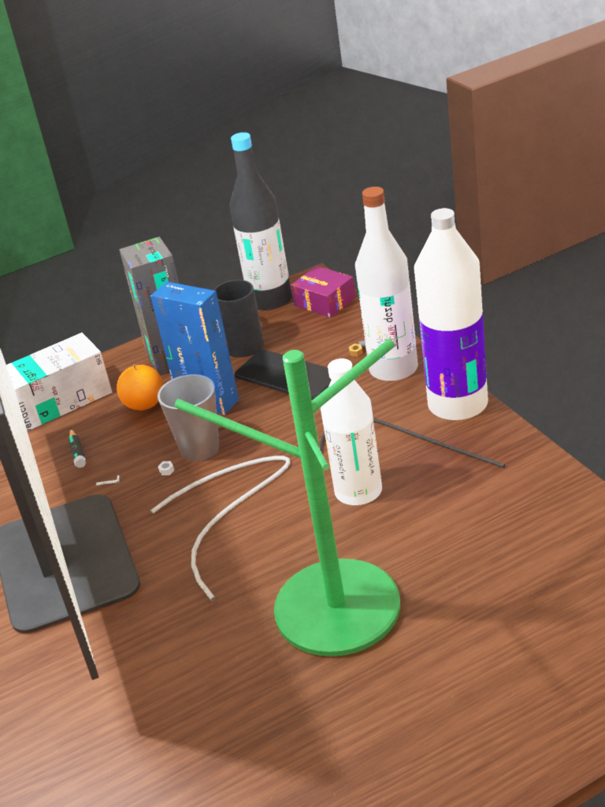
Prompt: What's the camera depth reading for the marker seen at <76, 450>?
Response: 5.9 ft.

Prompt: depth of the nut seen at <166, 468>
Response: 5.8 ft.

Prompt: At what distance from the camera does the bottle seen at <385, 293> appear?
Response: 5.8 ft.

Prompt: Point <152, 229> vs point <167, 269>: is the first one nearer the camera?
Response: No.

